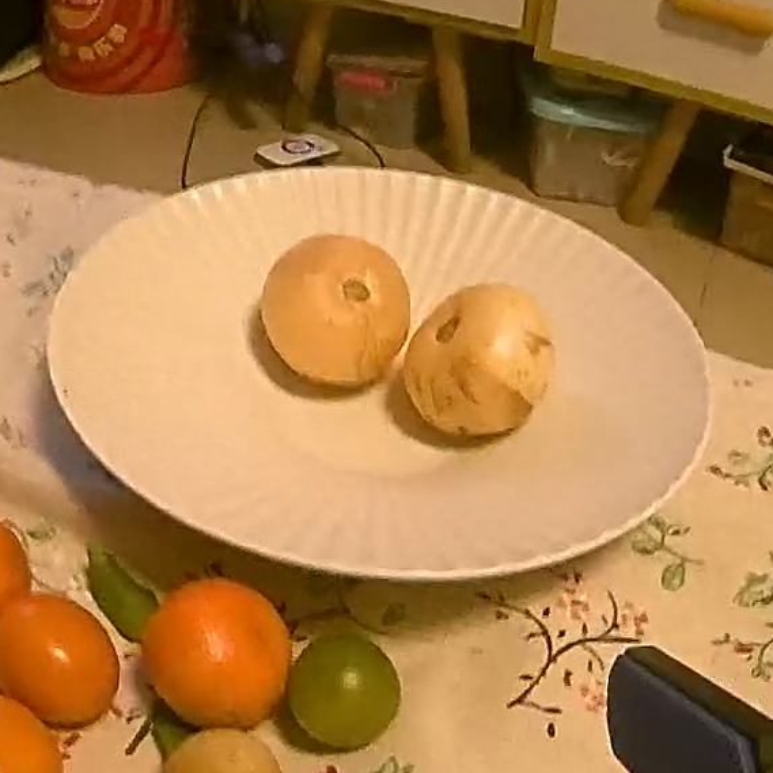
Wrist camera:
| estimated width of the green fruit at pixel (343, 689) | 2.7 centimeters |
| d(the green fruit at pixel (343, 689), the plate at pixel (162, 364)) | 13.4 centimeters |
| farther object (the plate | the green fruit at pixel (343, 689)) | The plate |
